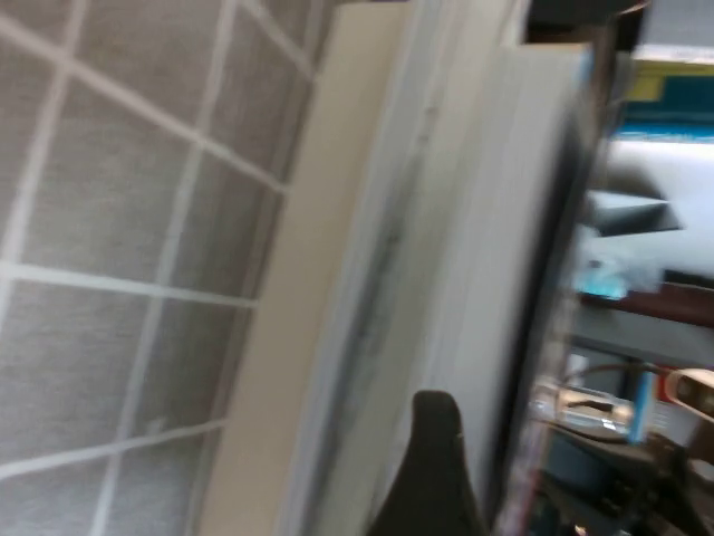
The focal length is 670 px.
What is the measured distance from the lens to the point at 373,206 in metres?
0.20

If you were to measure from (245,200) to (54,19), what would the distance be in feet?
0.28

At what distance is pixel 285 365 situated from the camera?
21.5cm

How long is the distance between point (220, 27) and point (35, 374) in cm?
9.6

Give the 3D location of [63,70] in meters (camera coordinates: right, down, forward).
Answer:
(-0.055, -0.039, 0.128)

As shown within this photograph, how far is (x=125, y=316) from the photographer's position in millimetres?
160

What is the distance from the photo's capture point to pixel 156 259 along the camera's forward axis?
167 millimetres

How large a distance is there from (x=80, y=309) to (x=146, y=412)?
0.137 feet

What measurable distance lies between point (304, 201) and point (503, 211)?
0.222 feet

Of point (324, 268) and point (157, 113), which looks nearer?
point (157, 113)

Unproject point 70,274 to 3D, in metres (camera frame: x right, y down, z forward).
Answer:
(-0.058, -0.001, 0.140)

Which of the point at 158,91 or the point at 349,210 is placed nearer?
the point at 158,91

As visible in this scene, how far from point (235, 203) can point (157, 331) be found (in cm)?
4.6

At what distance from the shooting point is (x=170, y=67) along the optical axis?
0.516ft

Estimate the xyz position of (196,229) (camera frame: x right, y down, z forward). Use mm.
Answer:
(-42, -13, 181)

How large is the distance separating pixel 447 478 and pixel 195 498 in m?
0.14

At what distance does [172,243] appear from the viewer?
0.17 meters

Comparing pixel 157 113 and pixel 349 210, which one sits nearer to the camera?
pixel 157 113

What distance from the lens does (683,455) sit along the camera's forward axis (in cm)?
38.8

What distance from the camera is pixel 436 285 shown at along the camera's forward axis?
0.635ft

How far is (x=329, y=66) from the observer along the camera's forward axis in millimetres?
230
